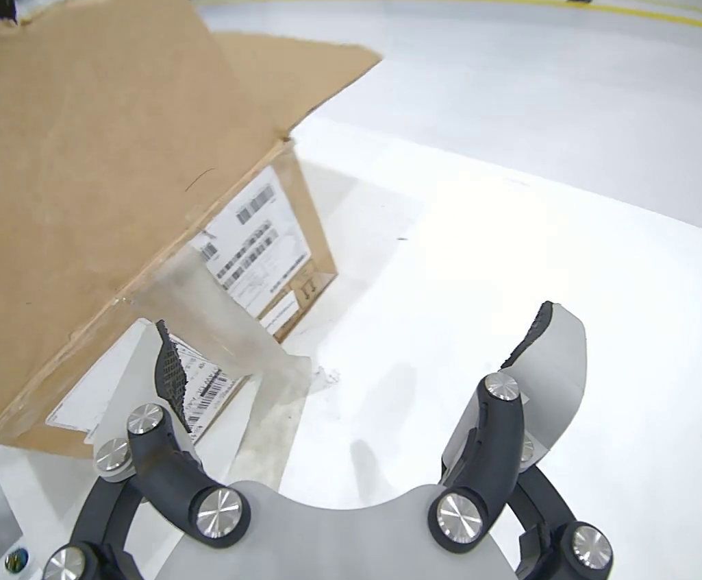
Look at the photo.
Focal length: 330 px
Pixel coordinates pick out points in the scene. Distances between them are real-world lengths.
Straight-line distance, point (222, 9) to point (555, 108)? Reply in plain English.
=> It's about 3114 millimetres.
point (555, 108) vs point (409, 50), which is further away
Reply in plain English.
=> I'd go with point (409, 50).
How far away from the viewer does point (589, 245) sit? Reply in plain English.
=> Estimated at 306 millimetres.
Tell me how far into the scene point (700, 152) sits, measured from the camera. Reply in plain English.
=> Looks like 1176 millimetres.
Work out how far point (623, 347) is from the camera's viewpoint. Reply in plain English.
=> Depth: 256 millimetres.
Does point (331, 456) or point (222, 9) sit farther from the camera? Reply in plain English.
=> It's point (222, 9).
how far apart point (623, 347) and point (409, 50)
Reply in plain English.
=> I'd say 2210 millimetres.
